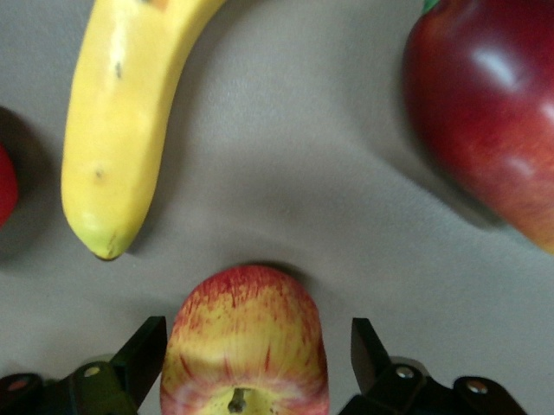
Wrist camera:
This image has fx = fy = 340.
Give the 3D distance separating pixel [268, 337] and the apple located at [247, 347]. Report lengths in millimetres. -> 8
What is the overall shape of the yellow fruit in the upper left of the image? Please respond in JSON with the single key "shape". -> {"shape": "elongated and slightly curved"}
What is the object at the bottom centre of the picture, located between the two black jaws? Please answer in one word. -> Apple
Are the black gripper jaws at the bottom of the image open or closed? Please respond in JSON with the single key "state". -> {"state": "open"}
